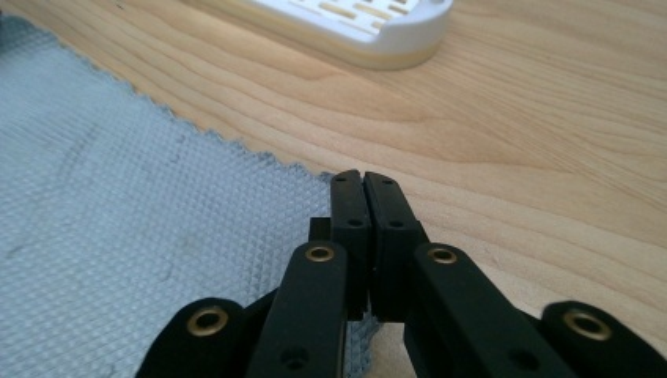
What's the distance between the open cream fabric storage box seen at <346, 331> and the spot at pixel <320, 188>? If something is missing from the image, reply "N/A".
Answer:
N/A
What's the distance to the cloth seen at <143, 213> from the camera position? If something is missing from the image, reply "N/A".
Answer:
105 mm
